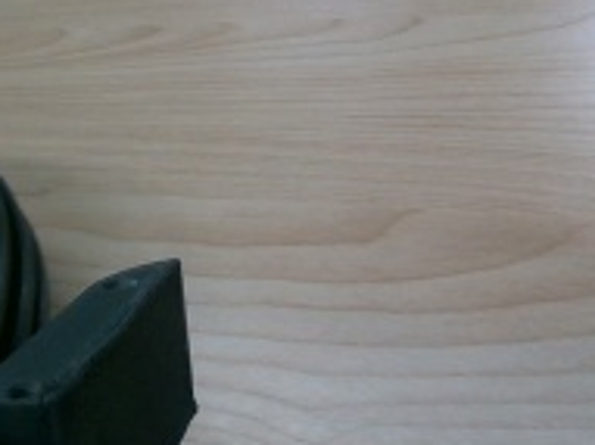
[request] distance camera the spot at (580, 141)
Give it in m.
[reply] 0.199 m.
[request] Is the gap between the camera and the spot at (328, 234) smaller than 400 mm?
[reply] Yep.
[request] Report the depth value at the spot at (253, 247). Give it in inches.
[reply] 8.4 in.
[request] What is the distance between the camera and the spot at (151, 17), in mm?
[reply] 319 mm.
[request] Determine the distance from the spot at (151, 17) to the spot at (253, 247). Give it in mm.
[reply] 155 mm.
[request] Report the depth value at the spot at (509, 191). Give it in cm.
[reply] 19.6 cm.
